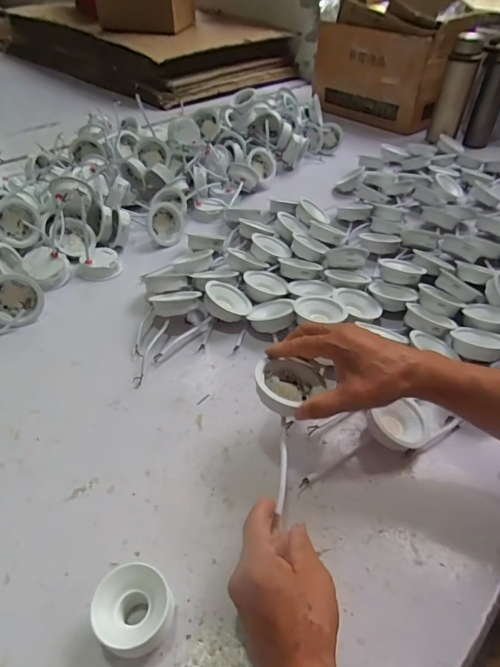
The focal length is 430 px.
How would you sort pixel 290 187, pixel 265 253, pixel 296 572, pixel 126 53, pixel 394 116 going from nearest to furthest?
pixel 296 572 → pixel 265 253 → pixel 290 187 → pixel 394 116 → pixel 126 53

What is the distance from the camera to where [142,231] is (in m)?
0.81

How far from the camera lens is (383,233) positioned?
0.79m

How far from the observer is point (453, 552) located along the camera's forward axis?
1.270 feet

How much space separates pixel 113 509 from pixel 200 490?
85 millimetres

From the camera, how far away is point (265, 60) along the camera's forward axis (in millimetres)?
1674

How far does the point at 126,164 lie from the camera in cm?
88.2

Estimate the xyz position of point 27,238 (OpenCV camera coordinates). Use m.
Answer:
(-0.359, -0.152, 0.704)

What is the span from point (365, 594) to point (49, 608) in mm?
267

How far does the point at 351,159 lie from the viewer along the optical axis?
3.653 feet

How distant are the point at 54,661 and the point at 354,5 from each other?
1559 millimetres

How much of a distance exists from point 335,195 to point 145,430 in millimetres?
704

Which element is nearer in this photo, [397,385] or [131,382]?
[397,385]

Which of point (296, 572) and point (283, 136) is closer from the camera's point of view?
point (296, 572)

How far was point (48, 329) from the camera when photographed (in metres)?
0.60

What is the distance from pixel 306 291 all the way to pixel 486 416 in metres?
0.33

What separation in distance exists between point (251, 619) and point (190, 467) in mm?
185

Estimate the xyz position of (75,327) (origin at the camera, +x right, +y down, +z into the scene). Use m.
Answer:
(-0.245, -0.008, 0.610)

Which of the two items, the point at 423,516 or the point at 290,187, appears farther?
the point at 290,187

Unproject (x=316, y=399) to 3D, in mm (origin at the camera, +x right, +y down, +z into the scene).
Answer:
(59, 59, 383)

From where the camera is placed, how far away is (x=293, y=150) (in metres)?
1.03

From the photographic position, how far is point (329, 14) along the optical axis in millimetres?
1371

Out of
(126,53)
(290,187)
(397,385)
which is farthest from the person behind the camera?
(126,53)
